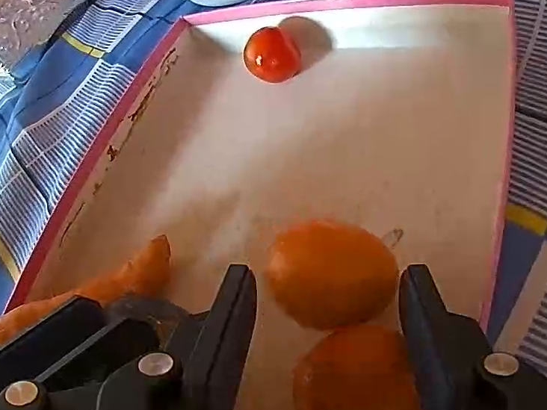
Let's figure out how wide the red tomato is.
0.03 meters
Camera-wise, the pink-rimmed tray or the bigger orange at (354, 382), which is closer?
the bigger orange
Need depth of the red tomato from the camera.
0.22 meters
